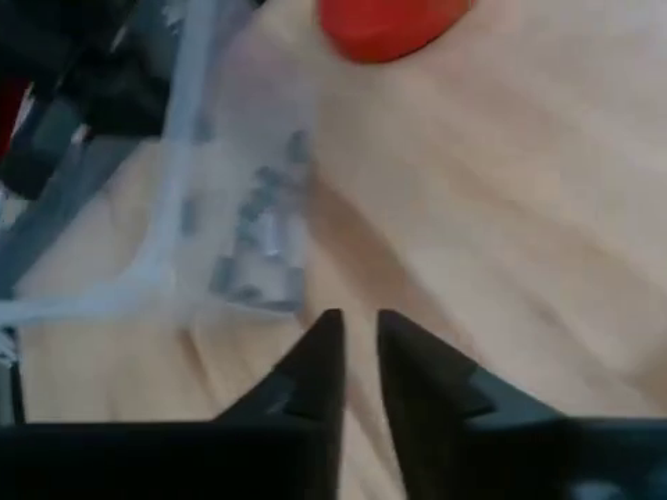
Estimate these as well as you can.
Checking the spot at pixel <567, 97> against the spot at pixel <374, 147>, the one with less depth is the spot at pixel <567, 97>.
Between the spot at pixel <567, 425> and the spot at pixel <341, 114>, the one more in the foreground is the spot at pixel <567, 425>.
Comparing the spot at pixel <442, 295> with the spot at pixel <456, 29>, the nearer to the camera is the spot at pixel <442, 295>.
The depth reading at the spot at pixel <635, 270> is 23.6 cm.
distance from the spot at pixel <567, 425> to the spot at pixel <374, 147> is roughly 32.3 cm
